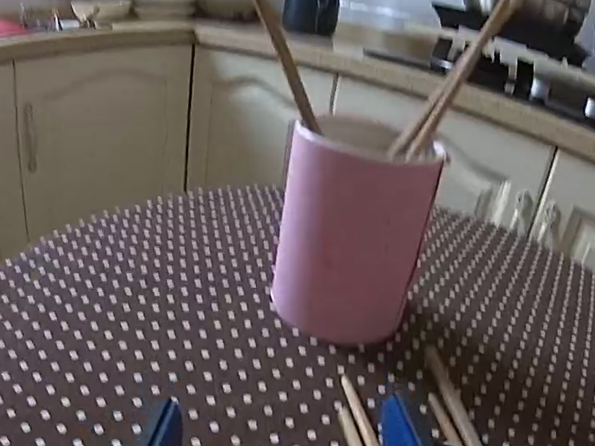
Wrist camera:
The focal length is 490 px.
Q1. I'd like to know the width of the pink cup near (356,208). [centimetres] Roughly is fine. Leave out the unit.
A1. 8

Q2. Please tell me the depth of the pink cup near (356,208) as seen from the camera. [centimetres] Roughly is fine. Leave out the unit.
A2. 24

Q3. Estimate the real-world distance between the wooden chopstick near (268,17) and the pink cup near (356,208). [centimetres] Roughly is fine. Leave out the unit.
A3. 10

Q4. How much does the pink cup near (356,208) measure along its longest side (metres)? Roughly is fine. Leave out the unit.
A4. 0.13

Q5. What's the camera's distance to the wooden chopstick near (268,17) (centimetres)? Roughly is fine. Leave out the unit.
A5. 21

